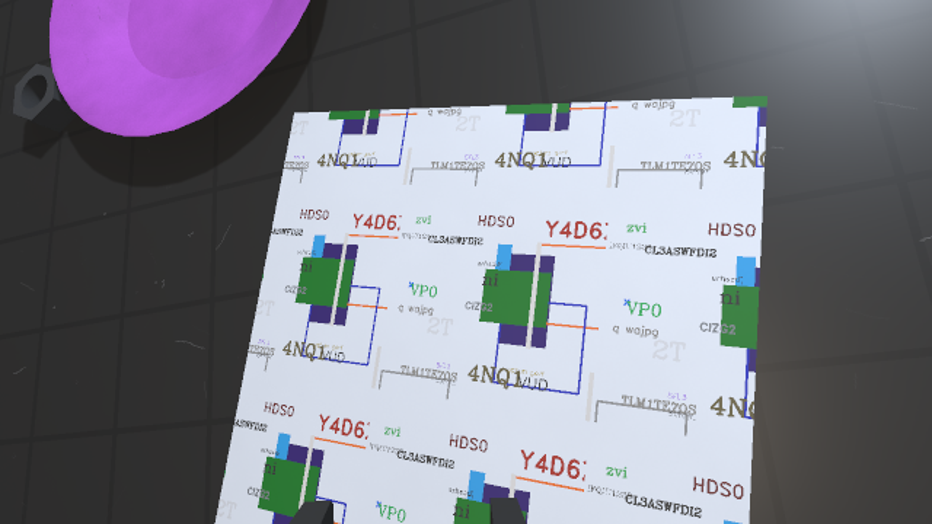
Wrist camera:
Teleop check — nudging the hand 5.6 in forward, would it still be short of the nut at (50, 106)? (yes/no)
yes
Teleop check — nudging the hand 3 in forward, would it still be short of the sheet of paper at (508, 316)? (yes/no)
yes
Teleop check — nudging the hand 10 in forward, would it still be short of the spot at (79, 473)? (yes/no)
no
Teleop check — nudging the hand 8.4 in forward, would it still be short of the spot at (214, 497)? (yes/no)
no
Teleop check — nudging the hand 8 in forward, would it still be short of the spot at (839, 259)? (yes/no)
no
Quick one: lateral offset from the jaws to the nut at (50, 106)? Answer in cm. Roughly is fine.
left by 22
